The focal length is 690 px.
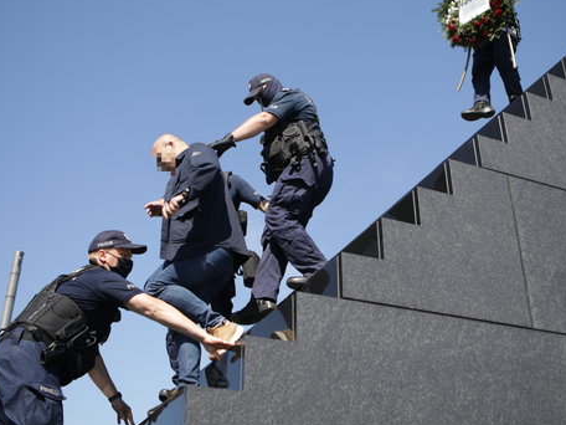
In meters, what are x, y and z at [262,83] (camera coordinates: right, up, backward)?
(-0.16, 1.01, -5.39)

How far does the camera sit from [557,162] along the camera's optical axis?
523 centimetres

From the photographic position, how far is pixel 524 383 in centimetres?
410

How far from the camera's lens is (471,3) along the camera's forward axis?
23.8 ft

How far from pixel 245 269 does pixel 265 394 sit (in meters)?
1.77

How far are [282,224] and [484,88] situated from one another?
11.9ft

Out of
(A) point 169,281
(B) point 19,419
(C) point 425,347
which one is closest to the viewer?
(B) point 19,419

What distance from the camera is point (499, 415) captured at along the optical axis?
393 cm

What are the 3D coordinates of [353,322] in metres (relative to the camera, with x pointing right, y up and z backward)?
(0.38, -0.60, -3.77)

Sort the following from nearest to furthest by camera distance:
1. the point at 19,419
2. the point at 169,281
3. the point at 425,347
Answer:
the point at 19,419
the point at 425,347
the point at 169,281

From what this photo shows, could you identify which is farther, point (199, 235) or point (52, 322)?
point (199, 235)

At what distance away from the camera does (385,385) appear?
3.70 m

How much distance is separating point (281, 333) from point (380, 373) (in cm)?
60

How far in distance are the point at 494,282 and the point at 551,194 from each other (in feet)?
3.53

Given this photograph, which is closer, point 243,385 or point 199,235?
point 243,385

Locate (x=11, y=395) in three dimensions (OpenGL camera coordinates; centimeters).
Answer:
(-130, -88, -338)

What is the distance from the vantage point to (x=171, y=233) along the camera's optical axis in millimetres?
4843

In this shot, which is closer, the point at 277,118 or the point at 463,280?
the point at 463,280

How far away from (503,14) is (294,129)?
3.26 meters

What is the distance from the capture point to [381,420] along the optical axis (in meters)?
3.61

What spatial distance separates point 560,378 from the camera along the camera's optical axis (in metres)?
4.22

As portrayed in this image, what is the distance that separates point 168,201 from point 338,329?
1.65 m

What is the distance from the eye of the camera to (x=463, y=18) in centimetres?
723
